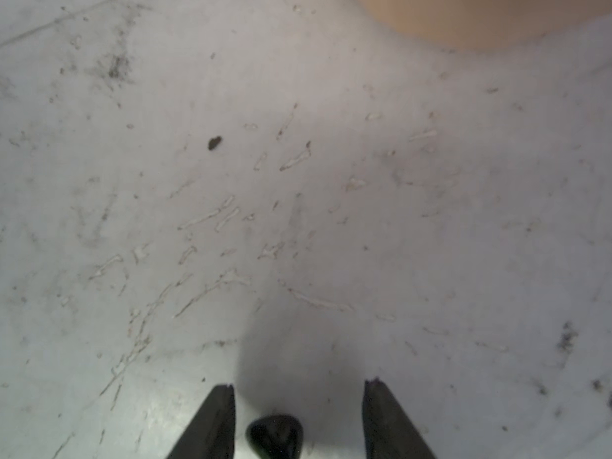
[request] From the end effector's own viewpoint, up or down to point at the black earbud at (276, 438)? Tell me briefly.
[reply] Should be down.
